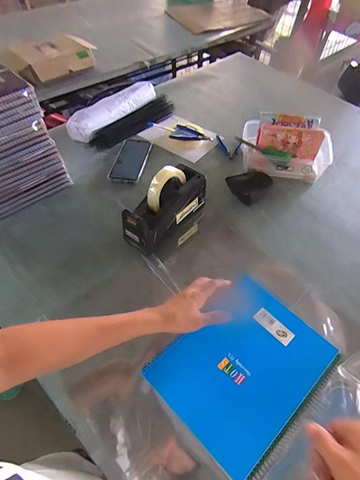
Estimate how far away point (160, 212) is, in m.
0.567
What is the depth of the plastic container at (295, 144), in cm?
73.4
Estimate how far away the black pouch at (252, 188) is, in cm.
70.9
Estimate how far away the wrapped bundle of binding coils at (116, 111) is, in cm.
84.1
